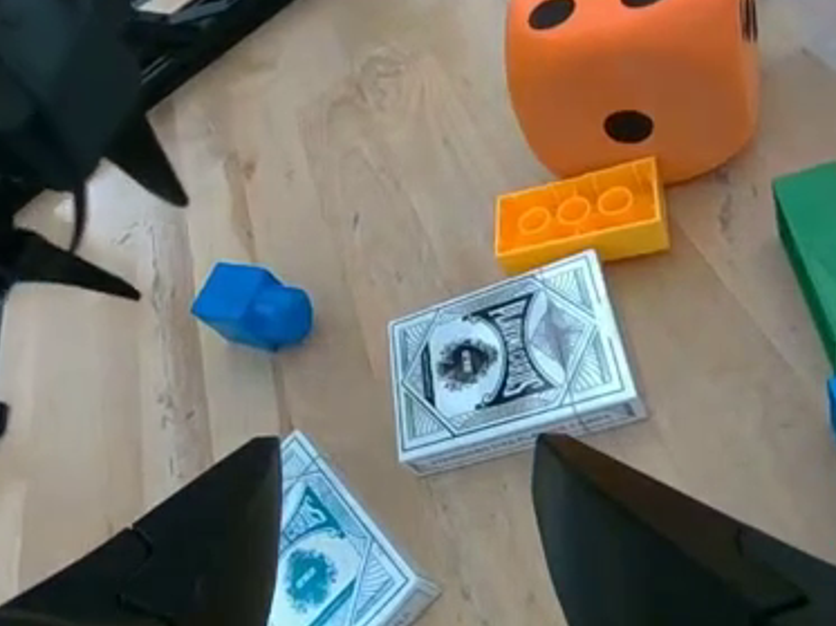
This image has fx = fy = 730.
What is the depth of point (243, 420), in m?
0.360
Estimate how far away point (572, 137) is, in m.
0.281
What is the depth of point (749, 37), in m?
0.255
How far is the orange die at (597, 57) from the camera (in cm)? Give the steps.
Actual span ≈ 8.6 cm
Edge pixels: (505, 57), (756, 57)
Apparent span = 756 − 505 = 251 px
Distance from the camera = focal length × actual span / apparent span = 730 × 8.6 / 251 = 25.0 cm
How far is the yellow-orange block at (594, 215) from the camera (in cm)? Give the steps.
Actual span ≈ 6.5 cm
Edge pixels: (496, 234), (664, 203)
Apparent span = √((664 − 496)² + (234 − 203)²) = 171 px
Distance from the camera = focal length × actual span / apparent span = 730 × 6.5 / 171 = 27.7 cm
